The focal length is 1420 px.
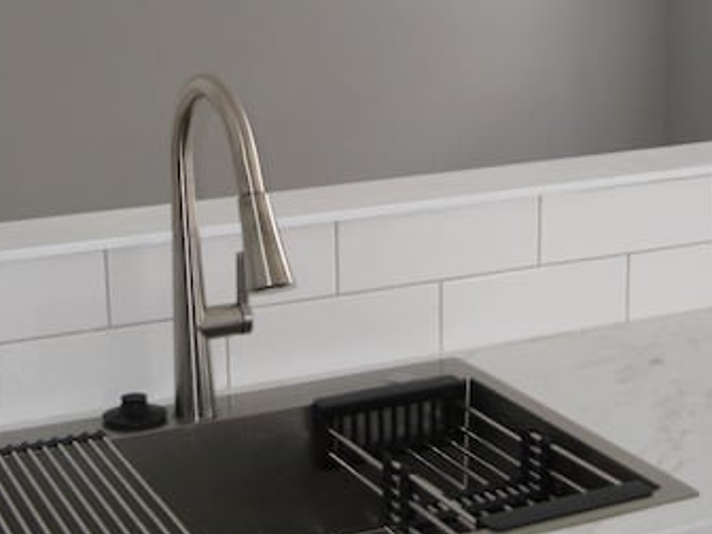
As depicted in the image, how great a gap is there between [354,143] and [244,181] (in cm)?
409

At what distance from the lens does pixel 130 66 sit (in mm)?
5018

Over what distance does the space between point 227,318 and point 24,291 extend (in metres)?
0.26

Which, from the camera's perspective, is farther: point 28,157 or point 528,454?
point 28,157

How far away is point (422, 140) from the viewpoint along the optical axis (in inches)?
223

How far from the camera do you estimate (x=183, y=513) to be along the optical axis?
172 cm

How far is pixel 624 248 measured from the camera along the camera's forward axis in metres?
2.09

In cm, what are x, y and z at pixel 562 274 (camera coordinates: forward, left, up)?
(205, -30, -1)

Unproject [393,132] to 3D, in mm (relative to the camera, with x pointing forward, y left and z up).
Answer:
(5596, -146, 532)

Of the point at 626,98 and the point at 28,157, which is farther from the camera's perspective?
the point at 626,98

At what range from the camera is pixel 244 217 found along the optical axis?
144cm

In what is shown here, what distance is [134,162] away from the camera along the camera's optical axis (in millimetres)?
5088

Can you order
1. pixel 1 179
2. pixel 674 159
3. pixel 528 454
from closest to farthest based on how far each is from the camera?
1. pixel 528 454
2. pixel 674 159
3. pixel 1 179

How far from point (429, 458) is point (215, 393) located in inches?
11.3

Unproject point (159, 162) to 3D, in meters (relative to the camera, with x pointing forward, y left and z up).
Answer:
(5.11, 0.71, 0.38)

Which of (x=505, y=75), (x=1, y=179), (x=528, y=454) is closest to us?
(x=528, y=454)

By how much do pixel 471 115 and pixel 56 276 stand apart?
13.6 ft

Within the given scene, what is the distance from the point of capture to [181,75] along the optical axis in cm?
513

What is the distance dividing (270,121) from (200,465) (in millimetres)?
3680

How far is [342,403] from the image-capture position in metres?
1.81

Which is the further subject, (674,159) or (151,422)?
(674,159)

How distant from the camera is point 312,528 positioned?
1.78 m

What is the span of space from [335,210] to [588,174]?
414 millimetres
